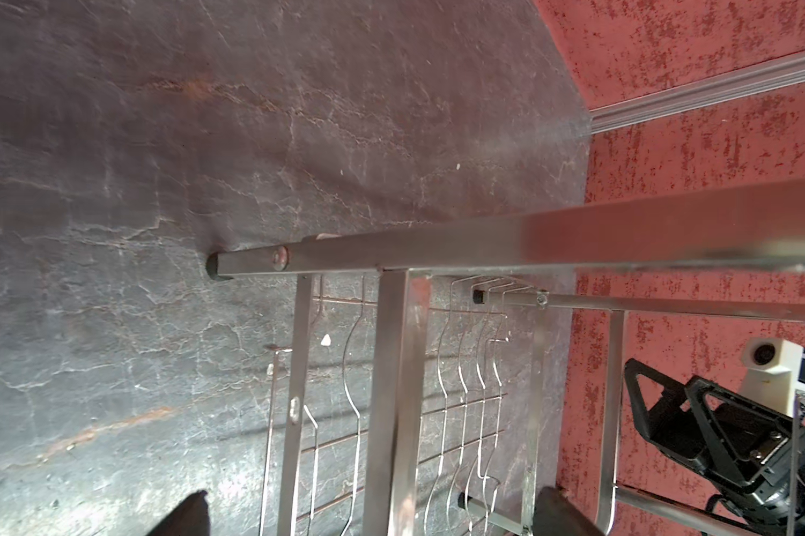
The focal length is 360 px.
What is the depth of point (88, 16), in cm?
16.6
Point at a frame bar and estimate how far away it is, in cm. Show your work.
Pixel: (402, 309)
Opposite edges: (367, 447), (417, 451)
Size in pixels = √((417 - 367)² + (451 - 447)²) = 50 px
Real size ≈ 1.7 cm
Distance from the camera = focal length · real size / size in pixels = 360 · 1.7 / 50 = 12.2 cm
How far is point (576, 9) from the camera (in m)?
0.545
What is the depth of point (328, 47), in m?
0.264
